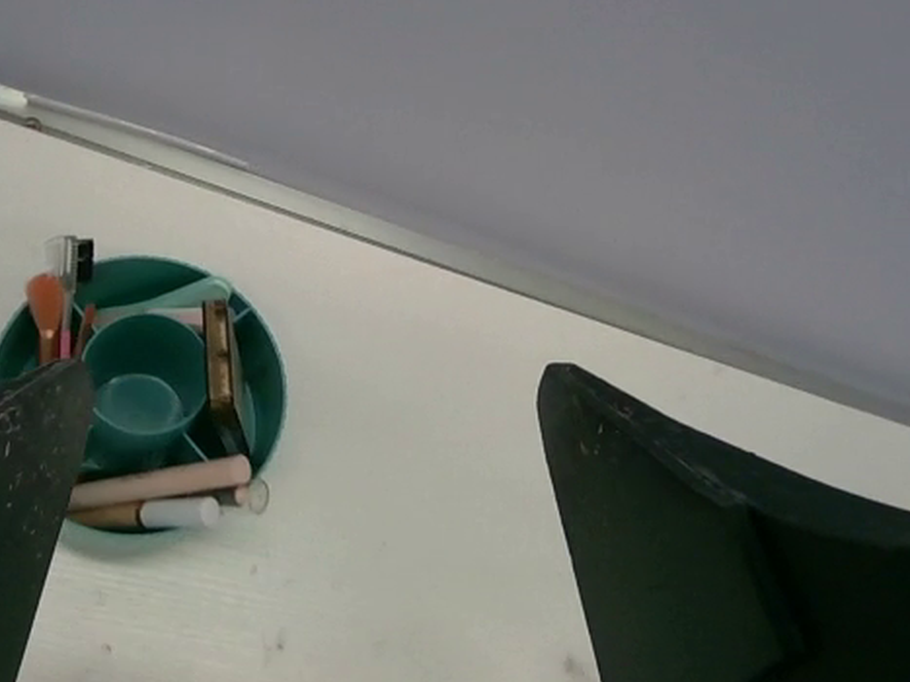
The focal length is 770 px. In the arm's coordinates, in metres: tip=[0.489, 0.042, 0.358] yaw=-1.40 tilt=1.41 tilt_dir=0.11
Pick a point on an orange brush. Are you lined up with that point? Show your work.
Orange brush: pixel (45, 295)
Going straight down, the gripper lands at: (150, 596)
Offset right in the picture ≈ -0.077 m
Offset up in the picture ≈ 0.124 m
Picture right, in the arm's axes = (cos(yaw), sin(yaw)) = (cos(-1.40), sin(-1.40)) = (0.170, -0.985)
Picture up, in the arm's axes = (-sin(yaw), cos(yaw)) = (0.985, 0.170)
Move = offset right × picture right + offset up × picture up = -0.077 × (0.170, -0.985) + 0.124 × (0.985, 0.170) = (0.109, 0.097) m
Target = tip + move = (0.489, 0.042) + (0.109, 0.097) = (0.598, 0.139) m
Distance to move = √(0.109² + 0.097²) = 0.146 m
Lined up (within 0.02 m)? 0.146 ≥ 0.02, so no
